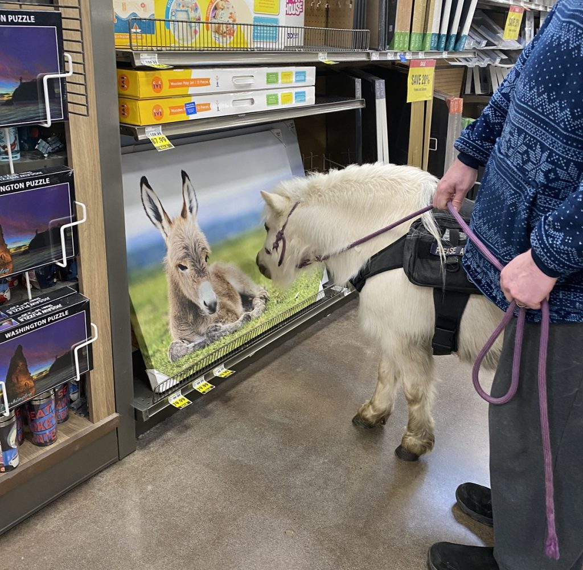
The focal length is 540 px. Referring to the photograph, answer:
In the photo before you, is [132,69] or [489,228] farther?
[132,69]

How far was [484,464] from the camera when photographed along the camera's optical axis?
6.66 feet

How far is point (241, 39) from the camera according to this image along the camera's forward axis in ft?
6.67

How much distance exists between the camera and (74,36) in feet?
4.69

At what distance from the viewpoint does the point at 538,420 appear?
3.93ft

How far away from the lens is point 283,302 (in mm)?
2746

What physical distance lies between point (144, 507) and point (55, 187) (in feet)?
3.43

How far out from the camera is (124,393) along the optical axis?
74.4 inches

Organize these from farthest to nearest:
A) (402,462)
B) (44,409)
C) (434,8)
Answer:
(434,8), (402,462), (44,409)

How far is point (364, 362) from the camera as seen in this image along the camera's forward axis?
8.82ft

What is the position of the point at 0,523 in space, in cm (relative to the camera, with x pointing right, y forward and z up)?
(-86, 159, -70)

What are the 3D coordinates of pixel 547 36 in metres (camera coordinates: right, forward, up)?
(0.48, 1.02, 0.47)

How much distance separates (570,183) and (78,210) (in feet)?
4.12

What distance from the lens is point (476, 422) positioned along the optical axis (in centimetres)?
226

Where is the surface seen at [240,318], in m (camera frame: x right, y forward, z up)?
(-0.24, 2.52, -0.15)

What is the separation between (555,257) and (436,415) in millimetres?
1485

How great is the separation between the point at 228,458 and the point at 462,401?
1.08 m

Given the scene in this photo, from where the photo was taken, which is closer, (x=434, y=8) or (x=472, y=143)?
(x=472, y=143)

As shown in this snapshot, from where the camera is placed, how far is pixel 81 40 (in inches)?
55.8

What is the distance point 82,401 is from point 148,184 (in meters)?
0.86

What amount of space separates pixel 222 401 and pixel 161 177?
38.4 inches

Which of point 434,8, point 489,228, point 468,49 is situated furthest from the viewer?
point 468,49

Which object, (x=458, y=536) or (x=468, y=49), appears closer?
(x=458, y=536)
